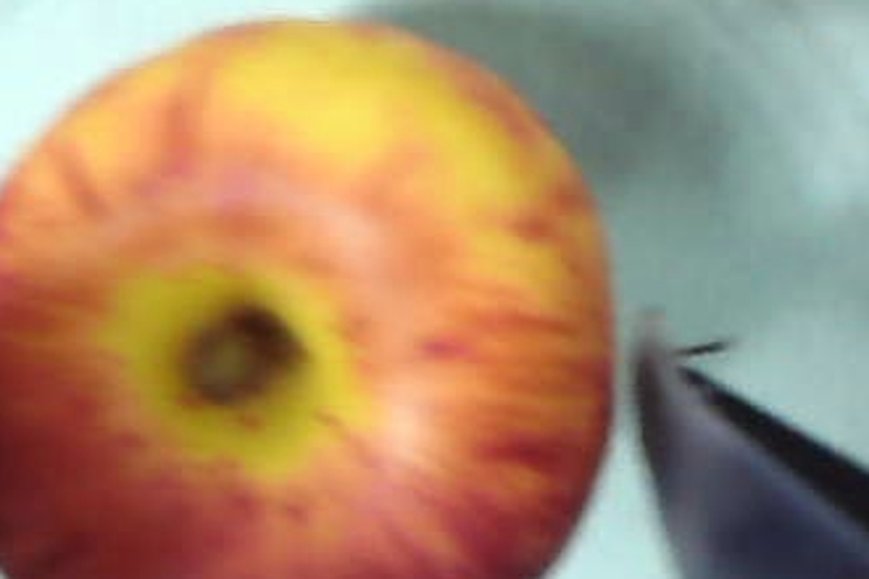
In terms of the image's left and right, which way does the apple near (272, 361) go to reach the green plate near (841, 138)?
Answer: right
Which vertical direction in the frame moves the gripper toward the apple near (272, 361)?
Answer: up
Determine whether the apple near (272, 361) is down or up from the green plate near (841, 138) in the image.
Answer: down
